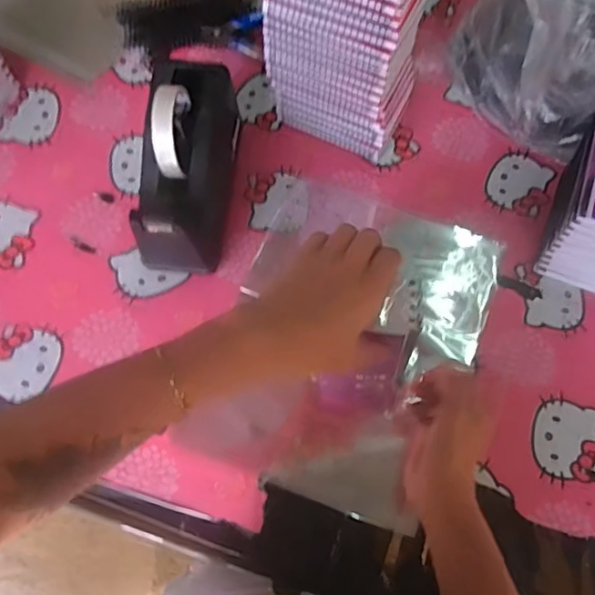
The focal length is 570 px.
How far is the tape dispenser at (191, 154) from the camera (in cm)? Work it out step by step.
Endpoints: (202, 61), (171, 271)
Actual size ≈ 21.8 cm
Apparent size = √((202 − 171)² + (271 − 61)²) = 212 px
Depth = focal length × actual size / apparent size = 570 × 21.8 / 212 = 58.6 cm
